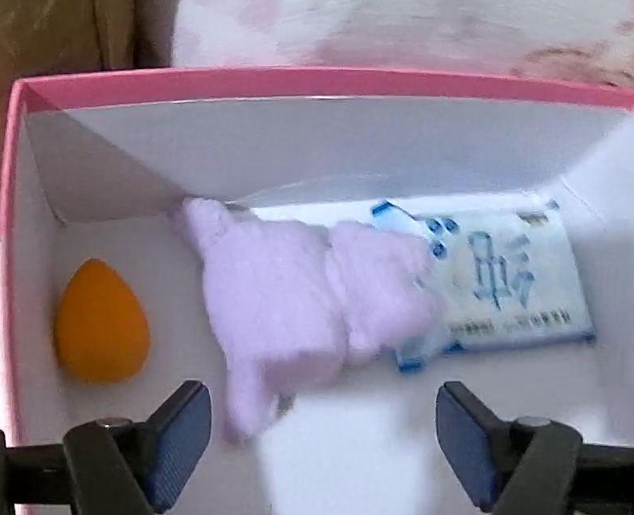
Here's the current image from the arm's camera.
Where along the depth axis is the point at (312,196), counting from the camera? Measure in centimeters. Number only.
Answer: 29.2
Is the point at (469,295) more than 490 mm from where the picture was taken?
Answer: No.
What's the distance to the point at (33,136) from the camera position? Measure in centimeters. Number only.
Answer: 19.4
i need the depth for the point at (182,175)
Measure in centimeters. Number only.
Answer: 24.8
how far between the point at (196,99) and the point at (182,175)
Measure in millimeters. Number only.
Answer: 52
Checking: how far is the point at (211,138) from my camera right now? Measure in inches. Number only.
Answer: 8.9
